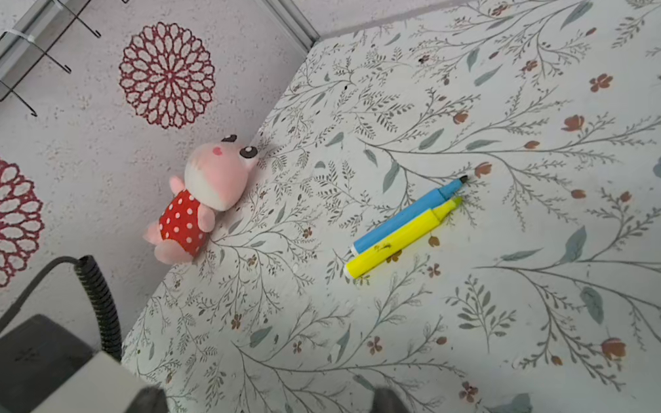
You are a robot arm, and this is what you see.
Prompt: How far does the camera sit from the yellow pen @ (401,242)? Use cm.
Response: 41.2 centimetres

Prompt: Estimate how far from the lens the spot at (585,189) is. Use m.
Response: 0.346 metres

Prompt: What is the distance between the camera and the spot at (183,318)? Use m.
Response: 0.585 metres

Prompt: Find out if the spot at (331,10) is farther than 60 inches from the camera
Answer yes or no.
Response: No

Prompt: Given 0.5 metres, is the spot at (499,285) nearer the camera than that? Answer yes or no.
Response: Yes

